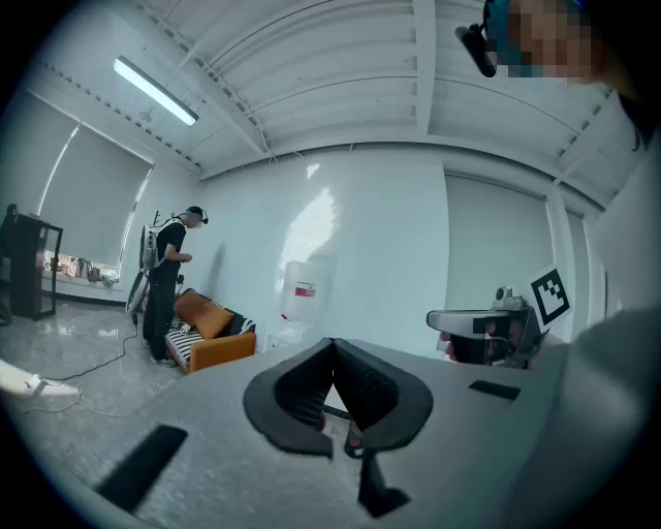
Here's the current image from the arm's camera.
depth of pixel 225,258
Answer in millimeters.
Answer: 1824
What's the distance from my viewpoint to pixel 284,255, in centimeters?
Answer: 153.6
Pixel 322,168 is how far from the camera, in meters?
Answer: 1.608
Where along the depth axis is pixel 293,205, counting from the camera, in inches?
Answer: 64.0
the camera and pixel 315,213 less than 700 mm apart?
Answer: No.
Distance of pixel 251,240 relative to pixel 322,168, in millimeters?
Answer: 1174
